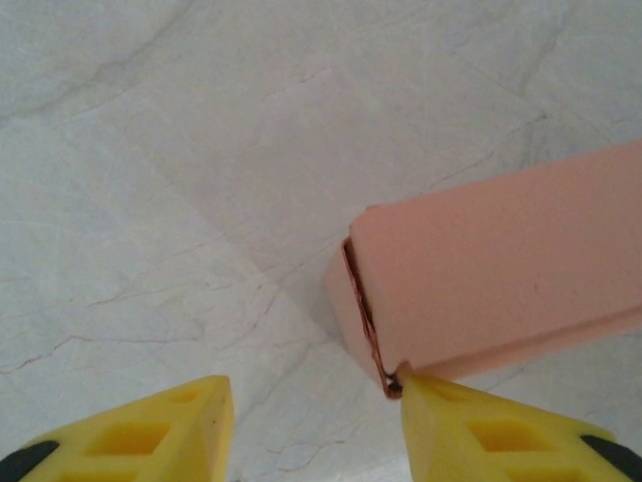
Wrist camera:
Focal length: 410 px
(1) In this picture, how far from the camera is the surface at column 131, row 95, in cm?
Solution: 21 cm
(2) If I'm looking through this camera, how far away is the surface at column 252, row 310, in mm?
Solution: 195 mm
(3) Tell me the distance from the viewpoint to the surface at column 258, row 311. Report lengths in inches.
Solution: 8 in
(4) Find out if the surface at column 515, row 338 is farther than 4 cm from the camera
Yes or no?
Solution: Yes
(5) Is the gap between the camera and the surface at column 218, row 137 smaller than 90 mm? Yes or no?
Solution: No
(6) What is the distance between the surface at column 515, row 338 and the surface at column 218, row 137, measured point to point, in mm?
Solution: 168 mm
